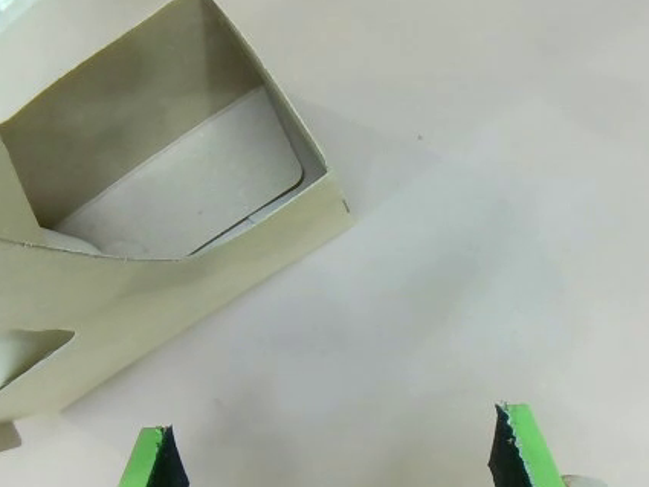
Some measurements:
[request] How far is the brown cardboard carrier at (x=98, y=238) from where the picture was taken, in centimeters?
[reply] ~26 cm.
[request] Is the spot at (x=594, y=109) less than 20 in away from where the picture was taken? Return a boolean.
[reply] True
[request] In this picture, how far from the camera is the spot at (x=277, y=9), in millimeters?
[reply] ~267 mm.
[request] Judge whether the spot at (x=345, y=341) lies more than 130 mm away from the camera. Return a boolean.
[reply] True
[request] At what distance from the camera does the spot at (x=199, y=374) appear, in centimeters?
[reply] ~24 cm.
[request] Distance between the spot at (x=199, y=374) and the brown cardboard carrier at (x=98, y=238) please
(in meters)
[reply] ~0.08 m.
